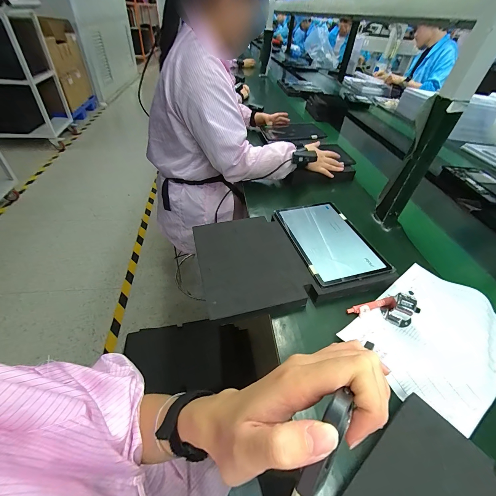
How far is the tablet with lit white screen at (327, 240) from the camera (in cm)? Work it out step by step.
Edge pixels: (274, 212), (394, 270)
Real size ≈ 30.9 cm
Size in pixels = √((394 - 274)² + (270 - 212)²) = 133 px
Focal length ≈ 250 px
Depth = focal length · real size / size in pixels = 250 · 30.9 / 133 = 58.1 cm
